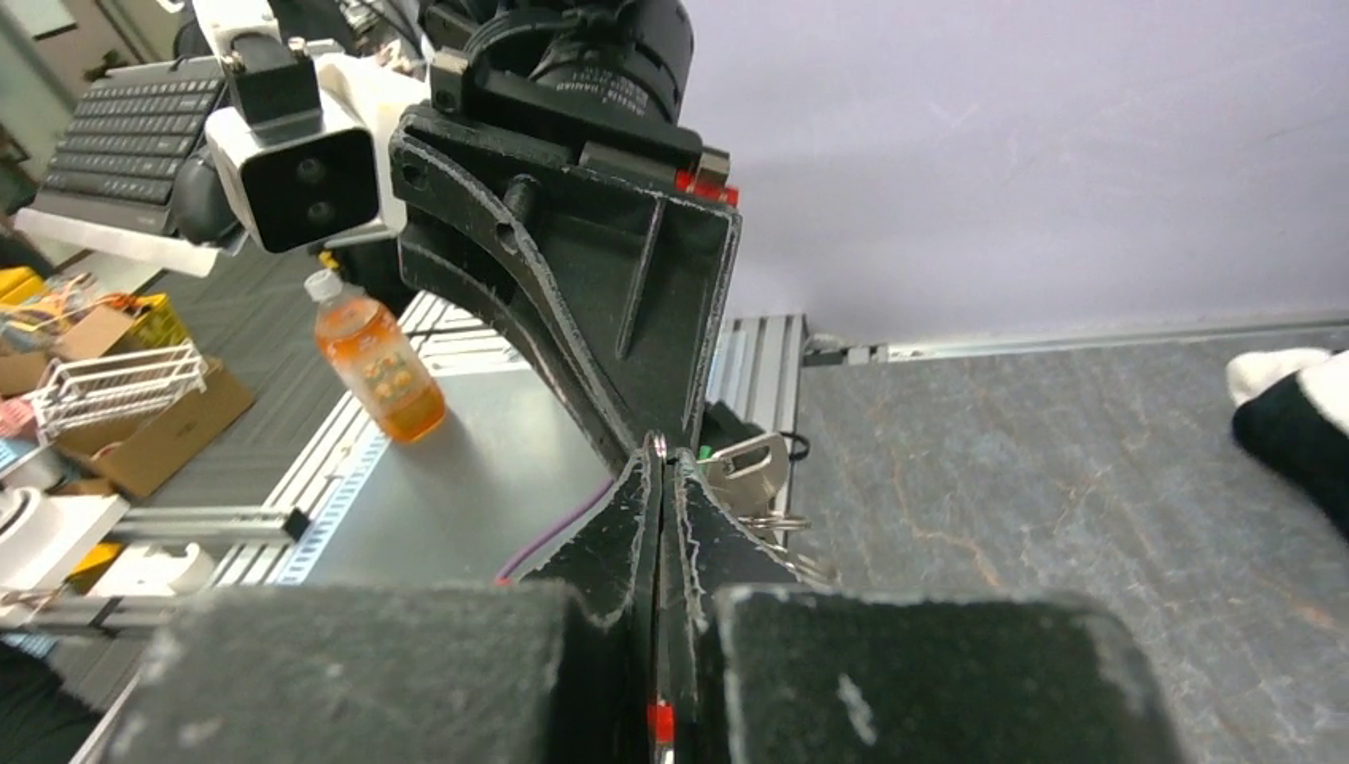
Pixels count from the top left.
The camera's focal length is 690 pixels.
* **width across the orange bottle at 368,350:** 7.6 centimeters
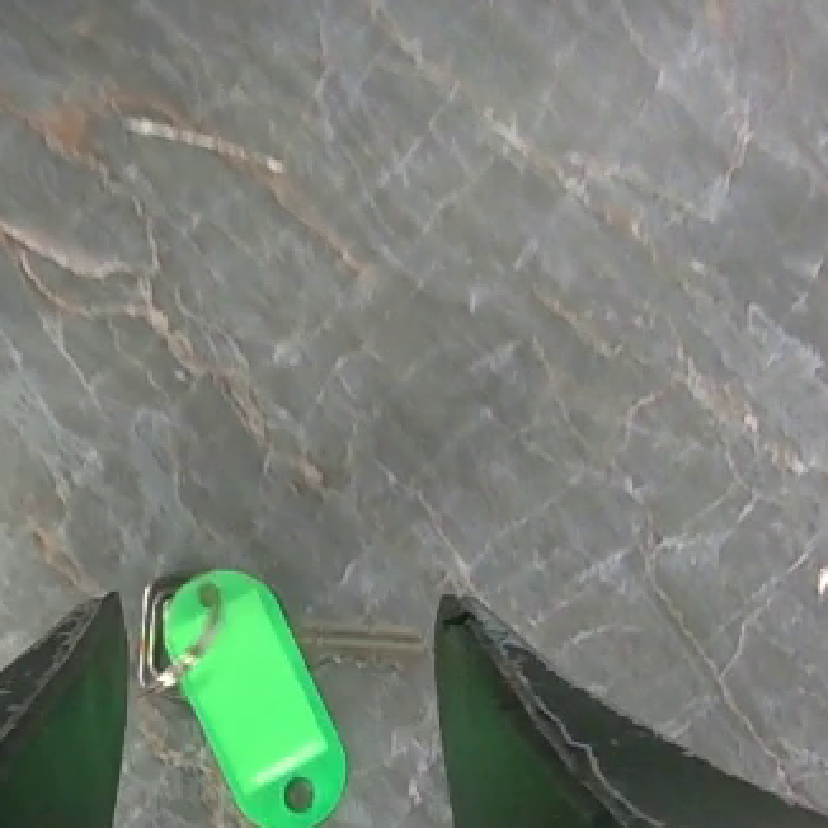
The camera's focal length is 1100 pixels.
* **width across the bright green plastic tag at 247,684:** 2.1 centimeters
